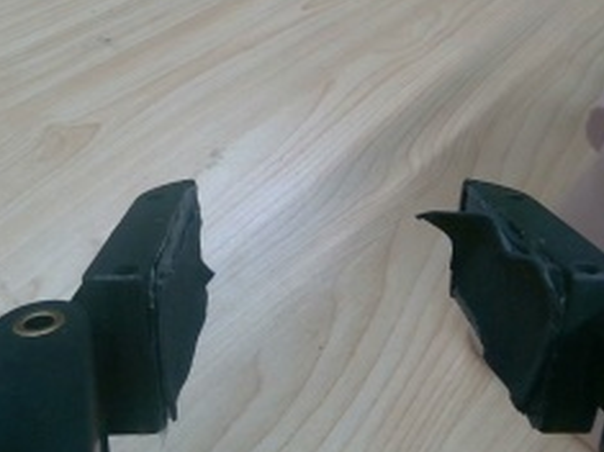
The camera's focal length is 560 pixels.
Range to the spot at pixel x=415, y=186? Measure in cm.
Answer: 32.0
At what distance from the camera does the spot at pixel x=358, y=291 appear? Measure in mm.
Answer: 277
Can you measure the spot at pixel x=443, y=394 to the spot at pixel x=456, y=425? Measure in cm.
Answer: 1.4
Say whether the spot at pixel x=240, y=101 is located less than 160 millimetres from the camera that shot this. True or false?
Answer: false
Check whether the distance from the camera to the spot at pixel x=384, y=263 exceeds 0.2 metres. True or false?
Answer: true
